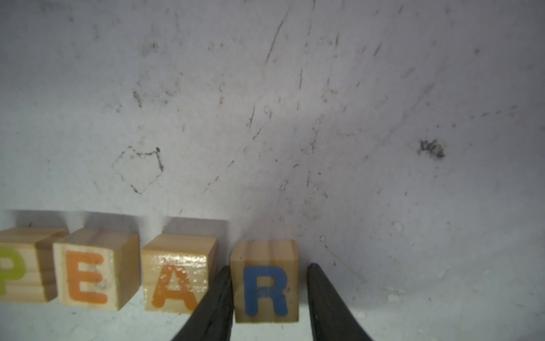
Tell me the distance from the viewpoint to the block at (264, 262).
=> In camera coordinates, the block at (264, 262) has a depth of 82 millimeters.
open gripper how much for the block at (264, 262)?
=> A gripper closing on the block at (264, 262) needs an opening of about 29 millimeters.
